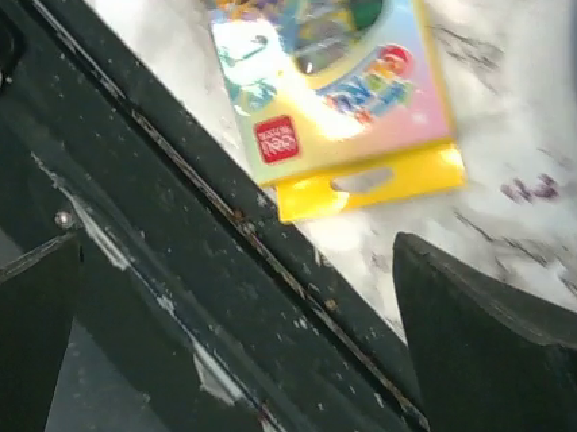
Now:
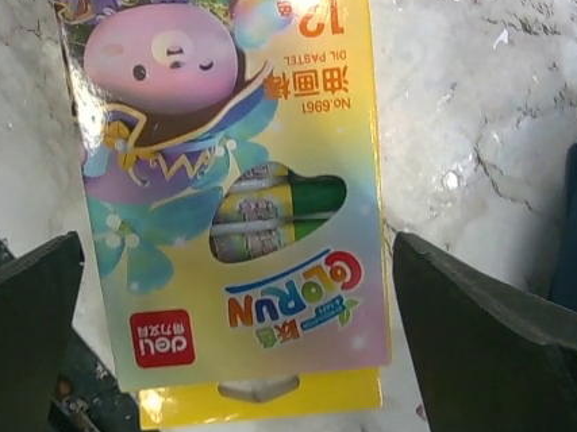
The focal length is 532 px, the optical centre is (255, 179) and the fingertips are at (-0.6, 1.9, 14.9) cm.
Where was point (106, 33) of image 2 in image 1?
out of view
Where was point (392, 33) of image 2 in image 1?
out of view
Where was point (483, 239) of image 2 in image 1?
[534, 21]
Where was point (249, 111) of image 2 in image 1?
out of view
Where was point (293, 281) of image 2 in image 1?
[357, 76]
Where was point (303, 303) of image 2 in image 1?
[368, 92]
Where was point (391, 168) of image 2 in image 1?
out of view
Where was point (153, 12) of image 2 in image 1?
out of view
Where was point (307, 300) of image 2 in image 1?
[370, 89]
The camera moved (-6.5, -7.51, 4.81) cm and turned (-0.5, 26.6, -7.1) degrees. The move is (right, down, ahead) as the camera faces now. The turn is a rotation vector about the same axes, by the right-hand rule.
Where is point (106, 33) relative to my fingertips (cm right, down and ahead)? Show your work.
Same point in image 1: out of view, so can't triangulate
Depth by eye ≈ 15.0 cm
Right of the camera = (x - centre x) · depth / focal length = (106 - 255) · 15.0 / 532 = -4.2 cm
Down from the camera = (y - centre y) · depth / focal length = (33 - 179) · 15.0 / 532 = -4.1 cm
Offset = (right, down, depth) - fingertips = (-4.2, -4.1, 15.0) - (-0.6, 1.9, 14.9) = (-3.6, -6.0, 0.1) cm
Between the fingers? no
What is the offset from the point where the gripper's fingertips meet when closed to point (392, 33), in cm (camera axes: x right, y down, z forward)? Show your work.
Same point in image 1: out of view, so can't triangulate
Depth by eye ≈ 16.7 cm
Right of the camera = (x - centre x) · depth / focal length = (392 - 255) · 16.7 / 532 = 4.3 cm
Down from the camera = (y - centre y) · depth / focal length = (33 - 179) · 16.7 / 532 = -4.6 cm
Offset = (right, down, depth) - fingertips = (4.3, -4.6, 16.7) - (-0.6, 1.9, 14.9) = (4.9, -6.5, 1.8) cm
Between the fingers? no
